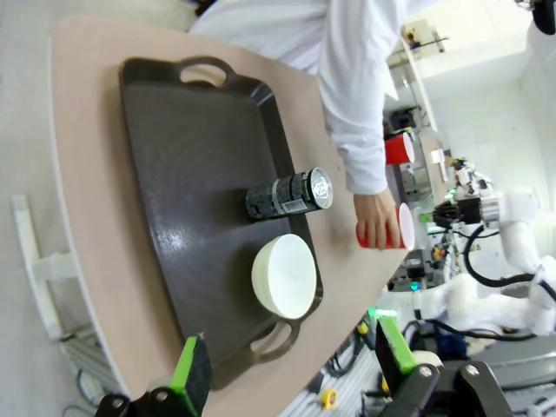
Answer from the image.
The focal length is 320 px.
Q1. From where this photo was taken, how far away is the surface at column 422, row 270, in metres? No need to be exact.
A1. 2.54 metres

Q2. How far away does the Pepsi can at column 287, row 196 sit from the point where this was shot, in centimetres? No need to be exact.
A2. 38 centimetres

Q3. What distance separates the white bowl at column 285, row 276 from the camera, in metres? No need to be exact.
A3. 0.40 metres

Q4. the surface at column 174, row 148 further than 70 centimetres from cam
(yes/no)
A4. no

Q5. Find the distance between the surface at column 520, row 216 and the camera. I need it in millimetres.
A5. 649 millimetres

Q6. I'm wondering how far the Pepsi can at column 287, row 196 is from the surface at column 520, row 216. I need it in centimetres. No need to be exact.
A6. 68 centimetres

